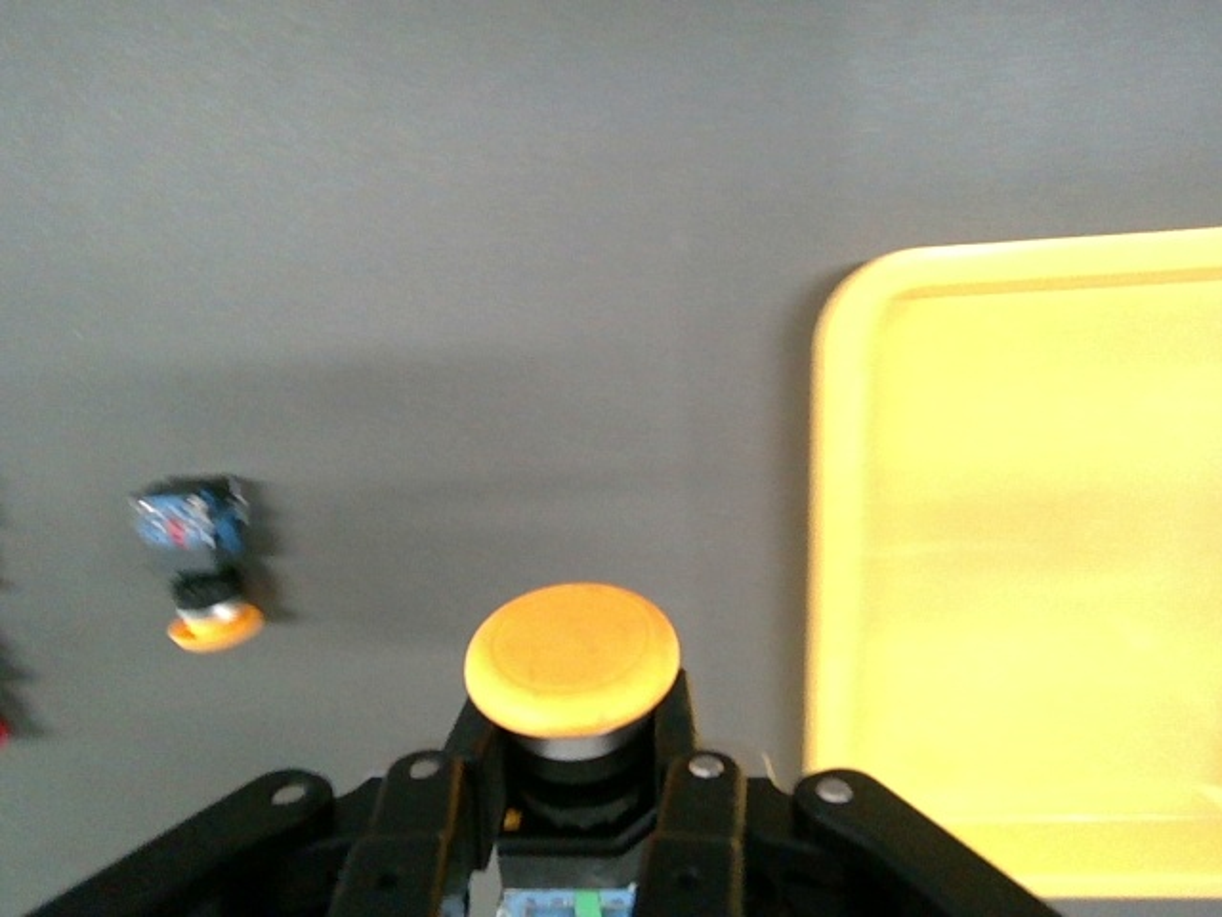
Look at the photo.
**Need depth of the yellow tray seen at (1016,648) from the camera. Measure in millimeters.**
I'd estimate 360 mm.

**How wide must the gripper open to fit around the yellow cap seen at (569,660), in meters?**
I'd estimate 0.038 m.

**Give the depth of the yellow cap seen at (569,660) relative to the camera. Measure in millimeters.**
Estimated at 129 mm.

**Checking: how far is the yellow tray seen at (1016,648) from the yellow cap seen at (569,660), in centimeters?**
I get 31.4 cm.

